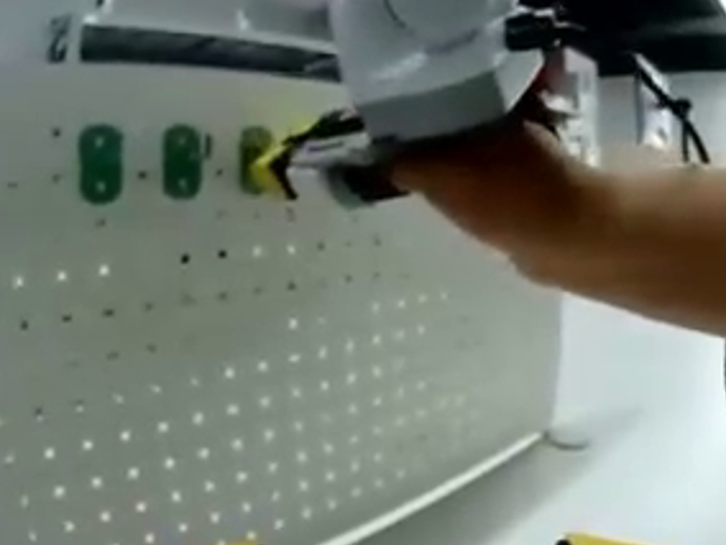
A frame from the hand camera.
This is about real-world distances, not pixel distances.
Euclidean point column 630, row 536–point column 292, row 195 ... 15.9 inches
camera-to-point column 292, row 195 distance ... 11.5 inches
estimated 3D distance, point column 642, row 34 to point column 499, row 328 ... 206.7 inches
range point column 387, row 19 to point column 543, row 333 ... 19.1 inches
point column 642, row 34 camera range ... 174.9 inches
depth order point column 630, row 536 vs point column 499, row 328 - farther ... point column 499, row 328
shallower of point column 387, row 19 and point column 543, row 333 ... point column 387, row 19
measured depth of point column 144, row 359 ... 12.2 inches
